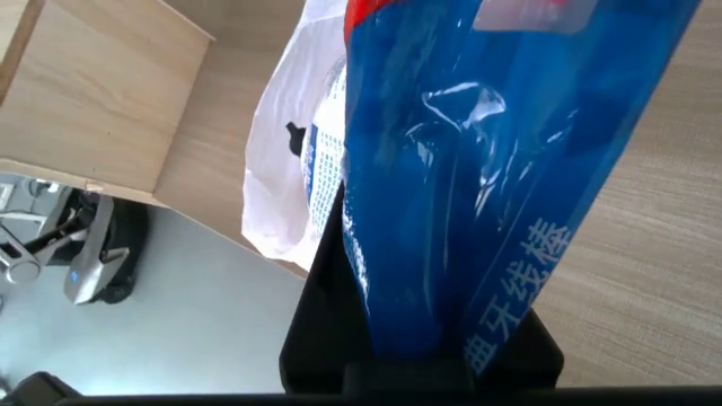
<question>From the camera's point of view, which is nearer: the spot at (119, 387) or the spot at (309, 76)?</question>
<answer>the spot at (309, 76)</answer>
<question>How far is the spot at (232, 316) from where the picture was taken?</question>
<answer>1.42 m</answer>
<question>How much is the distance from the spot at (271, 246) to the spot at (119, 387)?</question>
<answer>1.70 m</answer>
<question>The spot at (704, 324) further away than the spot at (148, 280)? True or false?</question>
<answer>false</answer>
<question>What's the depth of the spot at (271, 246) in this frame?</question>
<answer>0.43 m</answer>
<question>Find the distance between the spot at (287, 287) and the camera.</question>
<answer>1.35 m</answer>
